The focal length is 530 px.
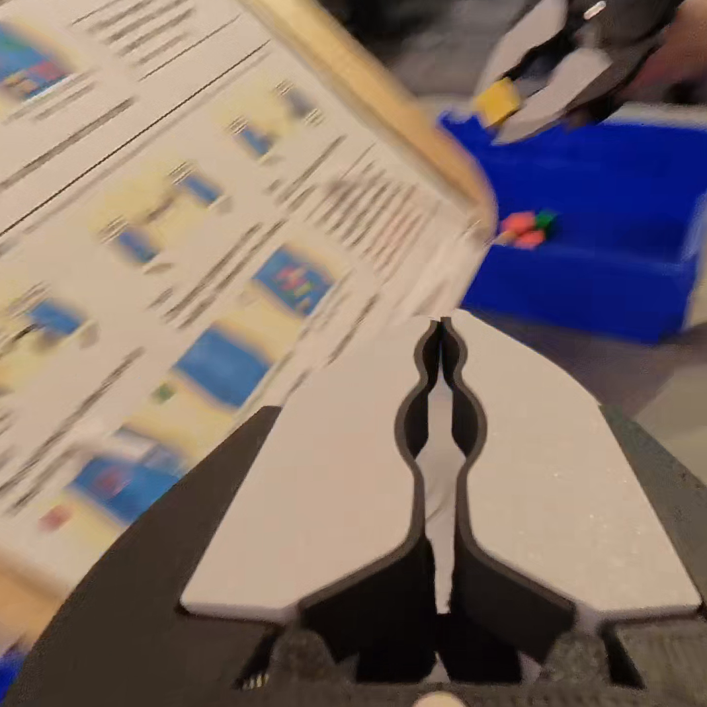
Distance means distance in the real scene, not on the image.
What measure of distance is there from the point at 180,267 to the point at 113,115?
76 mm

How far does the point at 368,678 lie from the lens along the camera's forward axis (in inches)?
12.77

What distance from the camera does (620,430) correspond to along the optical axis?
0.082 meters

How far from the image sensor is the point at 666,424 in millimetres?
383

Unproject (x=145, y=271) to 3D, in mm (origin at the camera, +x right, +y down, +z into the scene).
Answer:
(-84, -34, 244)

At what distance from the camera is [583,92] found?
13.88 inches

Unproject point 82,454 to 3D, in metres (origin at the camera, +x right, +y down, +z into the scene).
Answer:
(-0.095, 0.037, 0.213)

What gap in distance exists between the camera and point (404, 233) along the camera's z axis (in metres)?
0.311

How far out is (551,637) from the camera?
0.062 metres

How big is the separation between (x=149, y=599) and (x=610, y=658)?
0.177ft

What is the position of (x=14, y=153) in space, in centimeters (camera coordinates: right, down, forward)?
(-13.0, -7.8, 23.9)

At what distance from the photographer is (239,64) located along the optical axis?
0.989 feet

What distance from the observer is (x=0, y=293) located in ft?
0.721

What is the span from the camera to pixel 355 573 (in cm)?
6.7
